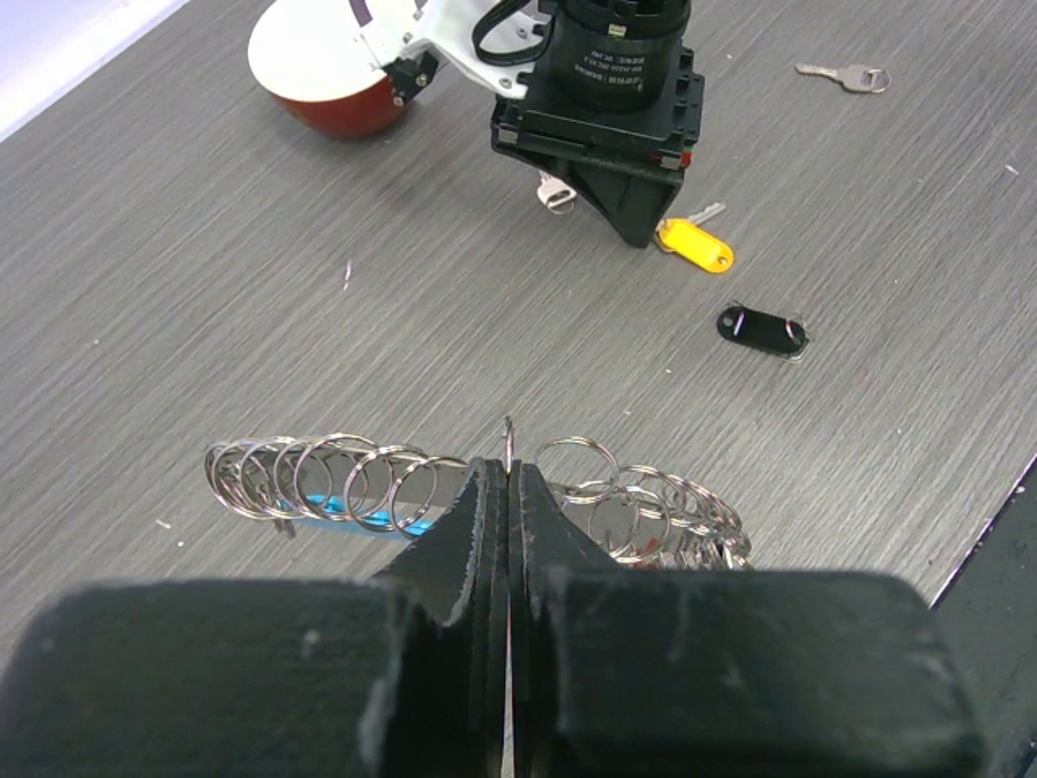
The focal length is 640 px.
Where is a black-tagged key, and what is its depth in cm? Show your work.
Pixel: (762, 329)
Edge pixels: (716, 318), (807, 344)
Size in the image = √((807 − 716)² + (344 − 318)²) = 95 px
Physical size ≈ 5.1 cm
Distance from the camera = focal length × physical size ÷ size in the image = 640 × 5.1 ÷ 95 = 34.4 cm
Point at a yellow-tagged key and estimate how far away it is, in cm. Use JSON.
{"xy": [694, 243], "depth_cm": 38.6}
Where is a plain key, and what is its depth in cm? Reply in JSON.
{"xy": [841, 75], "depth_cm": 42.9}
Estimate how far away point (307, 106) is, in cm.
40.2
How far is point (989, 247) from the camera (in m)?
0.371
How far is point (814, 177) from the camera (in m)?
0.403
